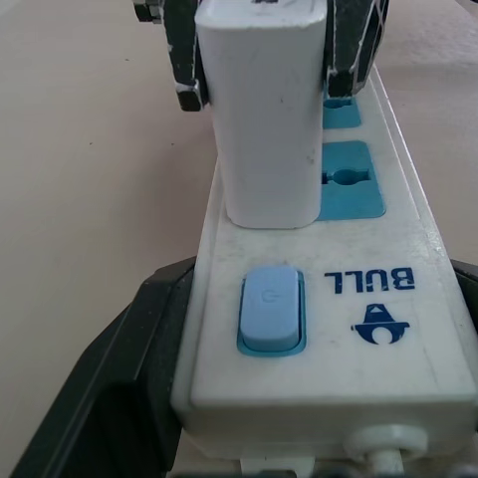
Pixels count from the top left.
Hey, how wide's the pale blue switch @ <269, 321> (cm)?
1.1 cm.
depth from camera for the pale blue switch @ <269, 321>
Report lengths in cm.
7.4 cm.
